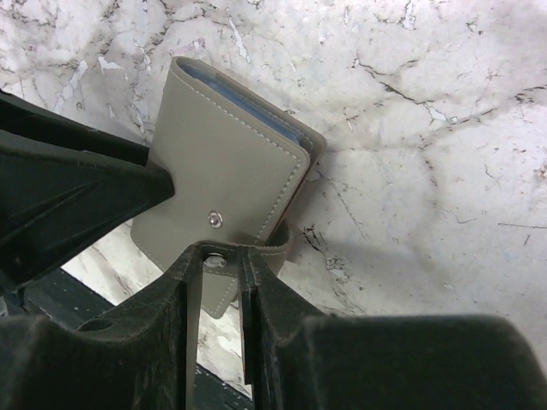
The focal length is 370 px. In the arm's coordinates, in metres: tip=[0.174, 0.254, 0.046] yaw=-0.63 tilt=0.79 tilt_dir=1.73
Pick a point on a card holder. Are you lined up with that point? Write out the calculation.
Card holder: at (238, 153)
Where the gripper would land if it went straight down: (223, 251)
Error right in the picture: about -0.001 m
Error up in the picture: about 0.037 m
Picture right, in the arm's axes = (cos(yaw), sin(yaw)) = (cos(-0.63), sin(-0.63)) = (0.808, -0.589)
Picture up, in the arm's axes = (-sin(yaw), cos(yaw)) = (0.589, 0.808)
Move = error right * picture right + error up * picture up = -0.001 * (0.808, -0.589) + 0.037 * (0.589, 0.808) = (0.021, 0.030) m
Goal = tip + move = (0.174, 0.254) + (0.021, 0.030) = (0.195, 0.284) m
Distance to move = sqrt(0.021^2 + 0.030^2) = 0.037 m
Lined up (within 0.02 m)? 0.037 >= 0.02, so no
